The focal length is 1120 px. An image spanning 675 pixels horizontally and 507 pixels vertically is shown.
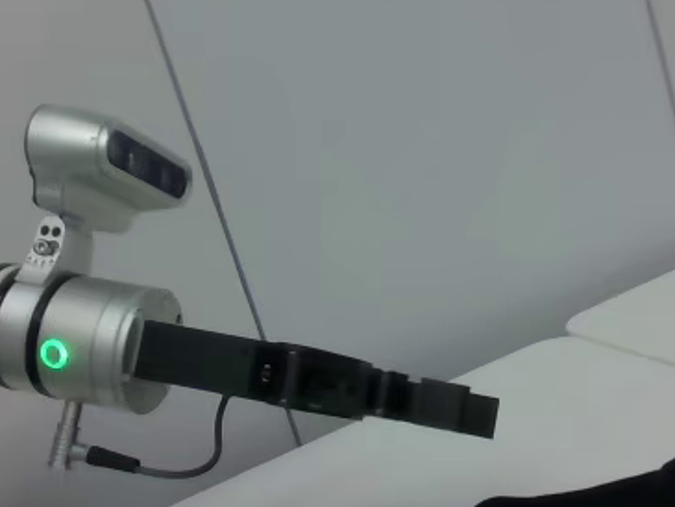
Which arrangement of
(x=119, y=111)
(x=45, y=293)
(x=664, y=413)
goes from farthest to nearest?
(x=119, y=111), (x=664, y=413), (x=45, y=293)

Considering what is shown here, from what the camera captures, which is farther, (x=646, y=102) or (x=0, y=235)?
(x=646, y=102)

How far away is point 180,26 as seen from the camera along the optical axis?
2.679 ft

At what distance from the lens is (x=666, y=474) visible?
0.599 meters

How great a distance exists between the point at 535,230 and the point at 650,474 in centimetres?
34.9

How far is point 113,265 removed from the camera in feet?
2.722

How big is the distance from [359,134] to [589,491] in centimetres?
36.2

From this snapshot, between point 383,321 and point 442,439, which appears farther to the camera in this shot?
point 383,321

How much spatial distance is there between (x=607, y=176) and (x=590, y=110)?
59 mm

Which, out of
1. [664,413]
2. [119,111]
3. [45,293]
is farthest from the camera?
[119,111]

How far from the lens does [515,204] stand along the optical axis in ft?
3.018

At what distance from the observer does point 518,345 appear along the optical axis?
939mm

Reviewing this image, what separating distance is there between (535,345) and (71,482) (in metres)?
0.365

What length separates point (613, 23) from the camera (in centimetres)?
91.9

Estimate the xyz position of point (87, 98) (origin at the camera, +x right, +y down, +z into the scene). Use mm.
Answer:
(-180, -111, 805)

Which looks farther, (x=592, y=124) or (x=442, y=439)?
(x=592, y=124)

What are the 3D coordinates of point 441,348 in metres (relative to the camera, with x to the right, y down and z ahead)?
(0.085, 0.078, 0.919)

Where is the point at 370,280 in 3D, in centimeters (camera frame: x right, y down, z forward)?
(2.7, 2.1, 89.3)

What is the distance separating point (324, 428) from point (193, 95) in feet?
0.924

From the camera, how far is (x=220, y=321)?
860 millimetres

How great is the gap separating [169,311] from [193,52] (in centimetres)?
34.3

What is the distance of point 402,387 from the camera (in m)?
0.526

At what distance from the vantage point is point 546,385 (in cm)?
78.8
